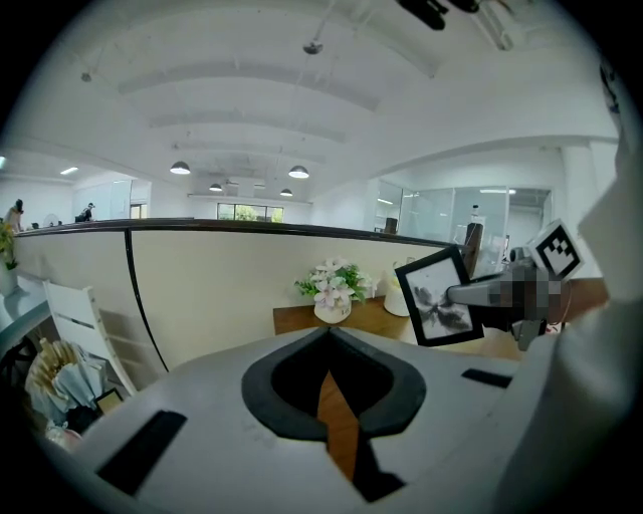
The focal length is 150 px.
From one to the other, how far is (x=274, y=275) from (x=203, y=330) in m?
0.336

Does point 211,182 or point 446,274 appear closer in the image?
point 446,274

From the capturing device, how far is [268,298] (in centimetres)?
47.8

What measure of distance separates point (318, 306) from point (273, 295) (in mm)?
157

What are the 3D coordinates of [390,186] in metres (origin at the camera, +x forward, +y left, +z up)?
(3.643, -1.750, 1.818)

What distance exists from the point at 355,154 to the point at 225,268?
400.7 cm

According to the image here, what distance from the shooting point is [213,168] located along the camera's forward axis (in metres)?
4.082

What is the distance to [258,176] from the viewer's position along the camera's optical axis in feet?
16.424

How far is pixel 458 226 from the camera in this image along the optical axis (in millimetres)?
2796

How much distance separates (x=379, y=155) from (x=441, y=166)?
1582mm

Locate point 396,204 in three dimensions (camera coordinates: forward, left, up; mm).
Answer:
(3819, -1973, 1379)

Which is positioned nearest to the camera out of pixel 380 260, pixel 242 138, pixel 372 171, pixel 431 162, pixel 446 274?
pixel 446 274

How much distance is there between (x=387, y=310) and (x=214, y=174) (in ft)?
21.201

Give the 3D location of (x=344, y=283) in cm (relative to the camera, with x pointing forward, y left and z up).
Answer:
(39.9, -5.3, -7.9)

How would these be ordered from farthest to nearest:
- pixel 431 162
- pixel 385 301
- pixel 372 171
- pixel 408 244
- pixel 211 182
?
pixel 211 182
pixel 372 171
pixel 431 162
pixel 408 244
pixel 385 301

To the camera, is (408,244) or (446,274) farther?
(408,244)

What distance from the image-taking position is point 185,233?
34.9 cm

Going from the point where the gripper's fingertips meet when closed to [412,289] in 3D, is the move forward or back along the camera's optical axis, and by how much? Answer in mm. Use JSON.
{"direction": "forward", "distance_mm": 129}

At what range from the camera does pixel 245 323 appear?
1.520ft

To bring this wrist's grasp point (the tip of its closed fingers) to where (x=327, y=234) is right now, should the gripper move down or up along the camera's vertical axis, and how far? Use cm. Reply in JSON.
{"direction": "up", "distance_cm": 12.3}

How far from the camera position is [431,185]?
3297 millimetres

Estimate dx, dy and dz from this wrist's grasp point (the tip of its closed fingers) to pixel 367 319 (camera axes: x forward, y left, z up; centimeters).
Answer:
(36.6, -13.6, -16.8)

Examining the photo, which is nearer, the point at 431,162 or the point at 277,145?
the point at 431,162

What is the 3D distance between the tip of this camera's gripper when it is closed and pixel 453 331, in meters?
0.230

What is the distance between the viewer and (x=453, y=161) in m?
2.359

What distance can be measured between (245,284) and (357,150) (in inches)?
156.64

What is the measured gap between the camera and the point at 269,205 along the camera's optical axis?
209.90 inches
